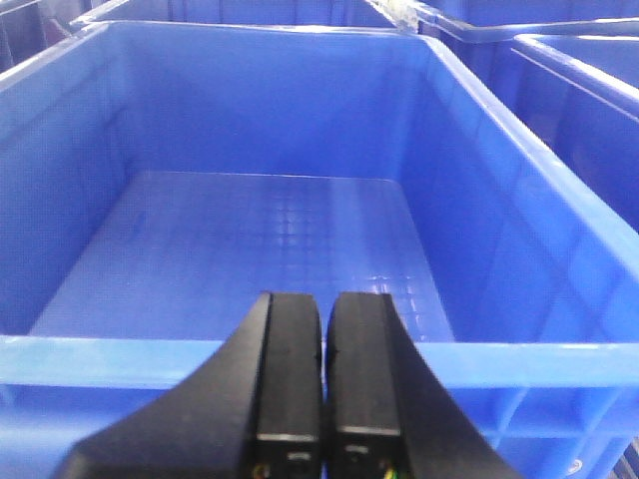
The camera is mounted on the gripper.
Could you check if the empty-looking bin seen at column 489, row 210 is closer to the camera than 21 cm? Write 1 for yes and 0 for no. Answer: 0
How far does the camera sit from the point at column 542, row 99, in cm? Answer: It's 48 cm away.
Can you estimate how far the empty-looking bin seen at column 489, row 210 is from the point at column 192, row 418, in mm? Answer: I'd say 260 mm.
